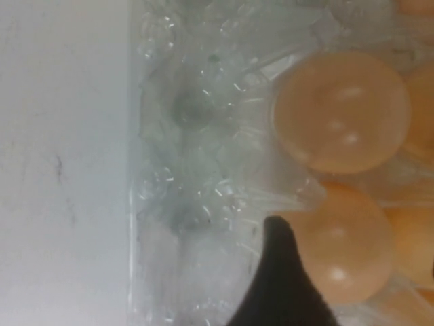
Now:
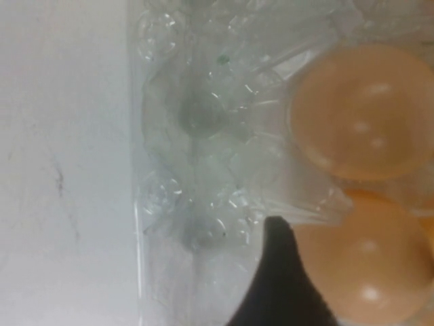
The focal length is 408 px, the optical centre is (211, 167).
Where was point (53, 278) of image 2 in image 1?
[50, 257]
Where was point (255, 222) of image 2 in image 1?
[239, 210]
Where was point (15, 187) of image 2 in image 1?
[16, 171]
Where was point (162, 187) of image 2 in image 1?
[156, 174]
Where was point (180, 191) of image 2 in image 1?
[172, 178]
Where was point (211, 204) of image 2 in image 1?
[199, 192]
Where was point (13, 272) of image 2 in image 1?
[12, 251]
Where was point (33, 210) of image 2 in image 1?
[33, 194]
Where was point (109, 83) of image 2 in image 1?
[108, 78]
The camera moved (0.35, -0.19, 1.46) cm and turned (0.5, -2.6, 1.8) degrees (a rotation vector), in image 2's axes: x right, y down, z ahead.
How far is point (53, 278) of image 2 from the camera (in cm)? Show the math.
Same point in image 1: (50, 257)
Lens distortion: small
With the camera's turn undone = (50, 257) rotated by (-0.5, 2.6, -1.8) degrees = (74, 264)
Shift in x = 74 − 53 = 21 px
Pixels from centre = 74 − 211 = -137 px
Depth = (focal length × move right − pixels from centre × move ahead) ÷ shift = (408 × 0.35 − (-137) × 1.46) ÷ 21 = (142.8 − (-200.02)) ÷ 21 = 342.82 ÷ 21 = 16.3 cm
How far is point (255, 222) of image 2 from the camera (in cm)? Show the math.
Same point in image 1: (239, 210)
Lens distortion: small
With the camera's turn undone = (239, 210) rotated by (-0.5, 2.6, -1.8) degrees = (259, 213)
Shift in y = 213 − 222 = -9 px, too small to triangulate
Estimated depth ≈ 16.7 cm
